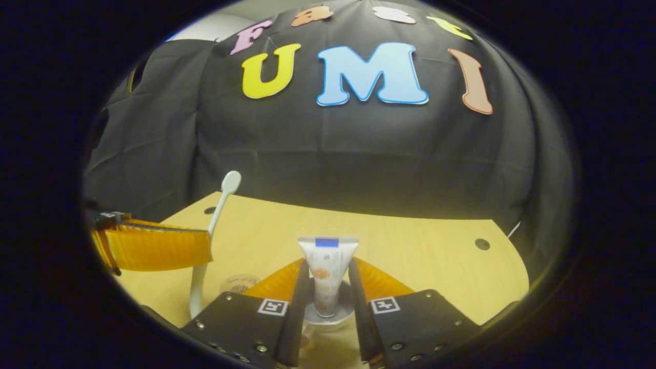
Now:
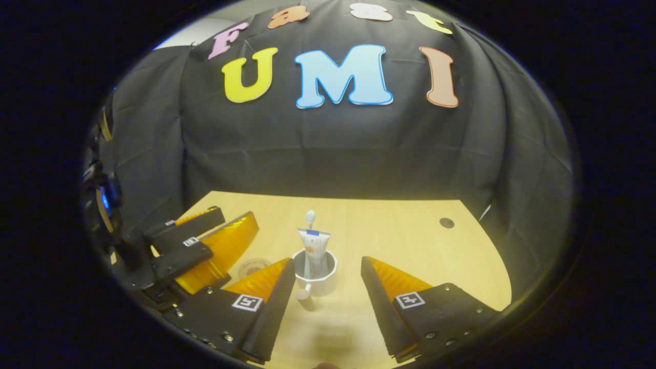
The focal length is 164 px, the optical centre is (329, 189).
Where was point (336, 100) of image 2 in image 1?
[363, 97]
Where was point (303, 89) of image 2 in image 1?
[326, 85]
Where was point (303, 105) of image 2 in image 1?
[325, 102]
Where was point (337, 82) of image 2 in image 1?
[364, 78]
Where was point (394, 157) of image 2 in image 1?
[427, 166]
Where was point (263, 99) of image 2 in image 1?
[281, 95]
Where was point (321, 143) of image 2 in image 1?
[343, 146]
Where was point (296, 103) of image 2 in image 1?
[317, 100]
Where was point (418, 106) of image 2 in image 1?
[453, 109]
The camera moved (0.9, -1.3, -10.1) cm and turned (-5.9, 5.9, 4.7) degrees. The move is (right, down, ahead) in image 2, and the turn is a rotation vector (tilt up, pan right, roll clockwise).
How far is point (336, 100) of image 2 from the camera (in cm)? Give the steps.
In image 1: (363, 97)
Lens distortion: too large to triangulate
Depth by eye: about 50.1 cm
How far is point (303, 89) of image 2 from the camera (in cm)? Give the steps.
In image 1: (326, 85)
Lens distortion: too large to triangulate
Depth by eye: about 50.6 cm
